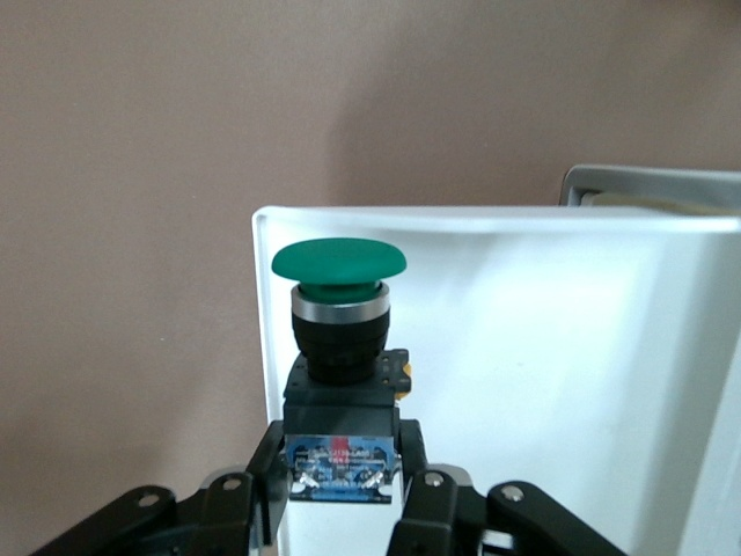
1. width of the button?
around 0.036 m
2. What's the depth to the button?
around 0.125 m
